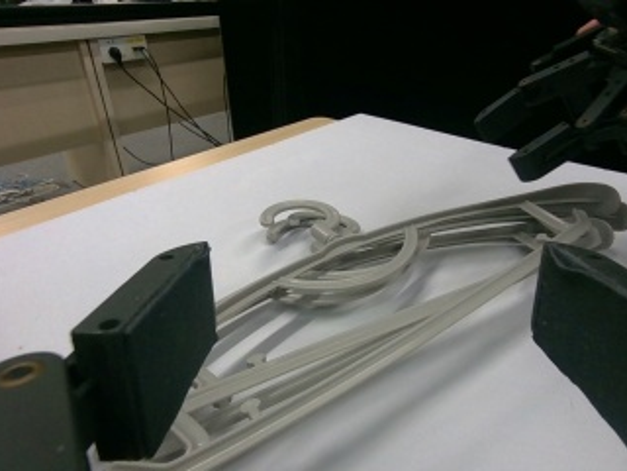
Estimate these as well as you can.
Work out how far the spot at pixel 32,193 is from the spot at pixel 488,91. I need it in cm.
Around 192.5 cm
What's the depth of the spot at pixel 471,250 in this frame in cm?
Around 35.9 cm
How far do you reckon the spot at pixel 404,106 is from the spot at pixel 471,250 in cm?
Around 91.4 cm
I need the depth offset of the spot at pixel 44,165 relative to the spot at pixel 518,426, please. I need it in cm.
Around 191.8 cm
